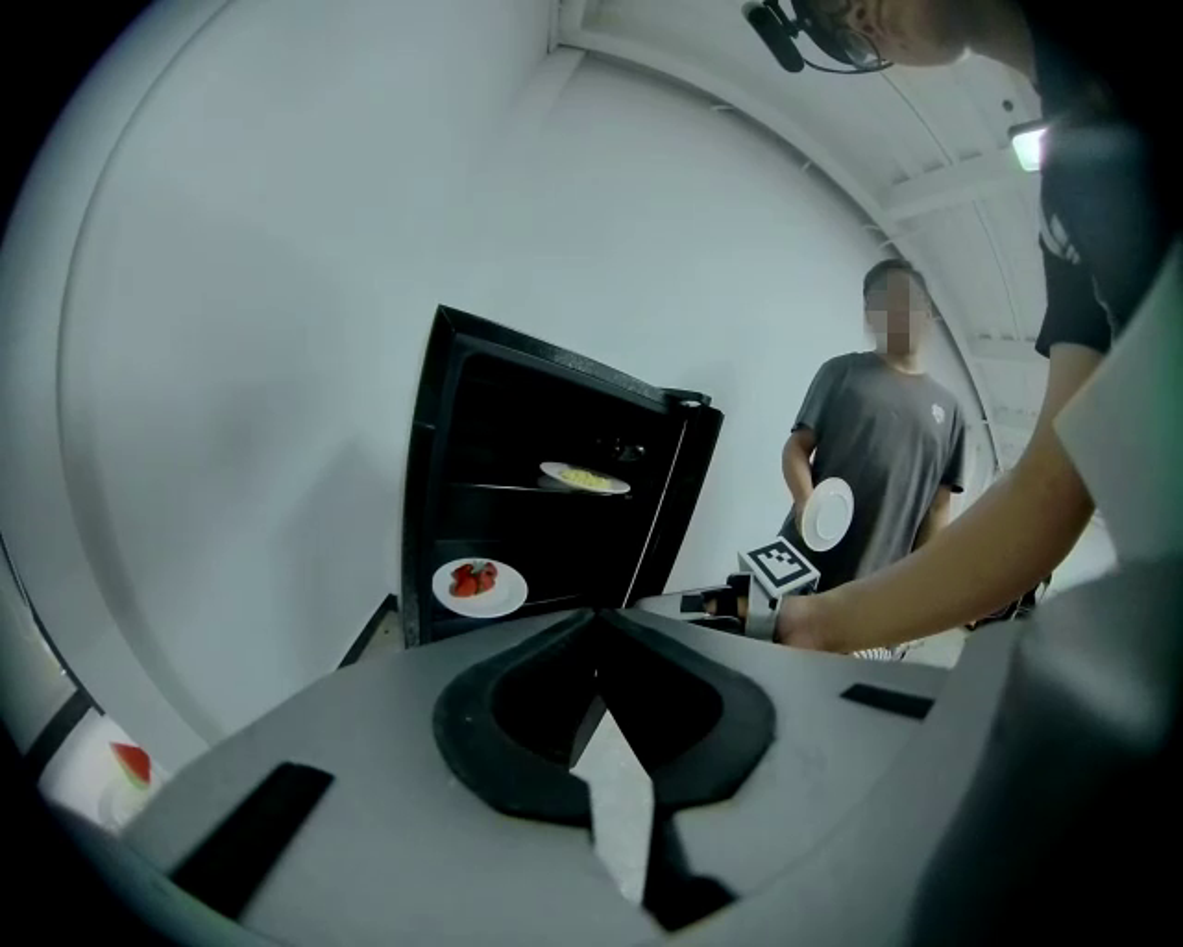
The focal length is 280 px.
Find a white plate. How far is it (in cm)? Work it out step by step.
Pixel: (551, 468)
Opposite edges: (543, 470), (629, 490)
Size in pixels = √((629 − 543)² + (490 − 470)²) = 88 px
True size ≈ 14.3 cm
Depth = focal length × true size / size in pixels = 280 × 14.3 / 88 = 45.5 cm
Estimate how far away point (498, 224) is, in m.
0.768
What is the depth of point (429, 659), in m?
0.065
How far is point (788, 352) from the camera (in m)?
1.125
